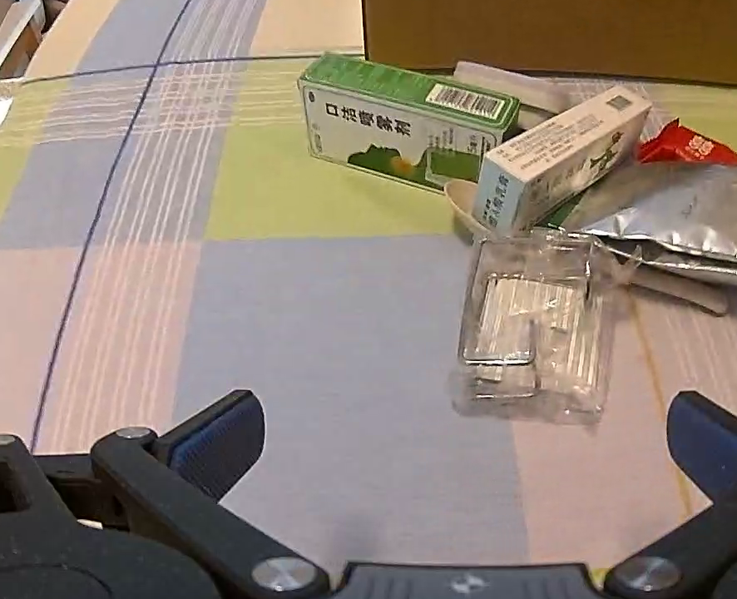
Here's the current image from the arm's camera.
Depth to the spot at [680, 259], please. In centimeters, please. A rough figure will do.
26cm
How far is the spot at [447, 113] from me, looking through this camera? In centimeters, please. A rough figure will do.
29cm
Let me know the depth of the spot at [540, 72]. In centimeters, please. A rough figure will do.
40cm
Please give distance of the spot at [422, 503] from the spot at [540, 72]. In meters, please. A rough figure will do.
0.30m
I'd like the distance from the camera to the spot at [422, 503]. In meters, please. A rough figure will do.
0.24m
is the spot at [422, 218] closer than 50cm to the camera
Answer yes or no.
yes
